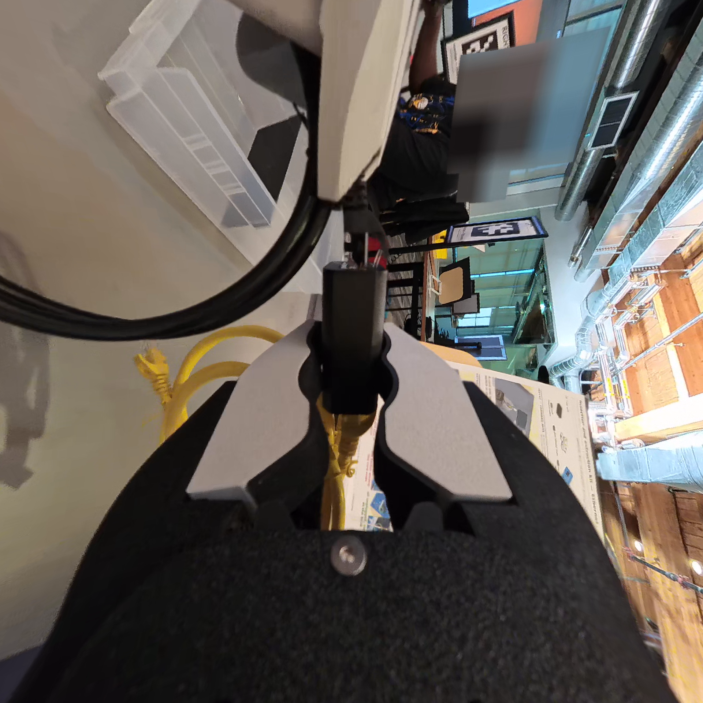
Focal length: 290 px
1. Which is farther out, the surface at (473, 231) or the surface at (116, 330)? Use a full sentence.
Comparing the surface at (473, 231) with the surface at (116, 330), the object at greater depth is the surface at (473, 231).
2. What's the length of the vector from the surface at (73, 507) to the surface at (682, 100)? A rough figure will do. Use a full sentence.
The surface at (73, 507) and the surface at (682, 100) sit about 446 centimetres from each other.
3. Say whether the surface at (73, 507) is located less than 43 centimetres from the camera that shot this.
yes
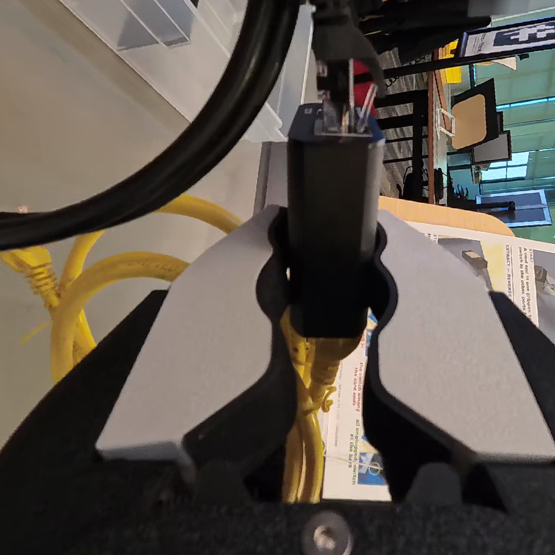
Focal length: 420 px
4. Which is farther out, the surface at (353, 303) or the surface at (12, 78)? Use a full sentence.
Comparing the surface at (353, 303) with the surface at (12, 78), the object at greater depth is the surface at (12, 78).
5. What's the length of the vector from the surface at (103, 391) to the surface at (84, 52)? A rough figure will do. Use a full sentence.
The surface at (103, 391) and the surface at (84, 52) sit about 34 centimetres from each other.
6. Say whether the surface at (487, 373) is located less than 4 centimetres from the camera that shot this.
no
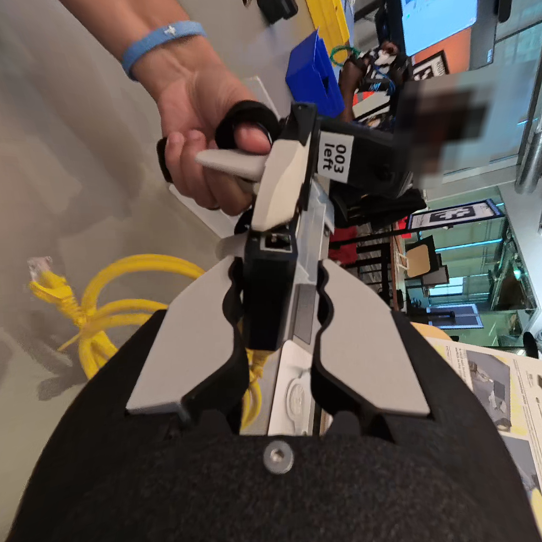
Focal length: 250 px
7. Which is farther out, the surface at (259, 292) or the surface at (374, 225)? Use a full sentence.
Comparing the surface at (259, 292) with the surface at (374, 225), the object at greater depth is the surface at (374, 225).
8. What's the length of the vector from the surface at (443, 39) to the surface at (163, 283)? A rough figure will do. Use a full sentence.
The surface at (443, 39) and the surface at (163, 283) sit about 415 centimetres from each other.
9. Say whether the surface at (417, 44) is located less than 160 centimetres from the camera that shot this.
no
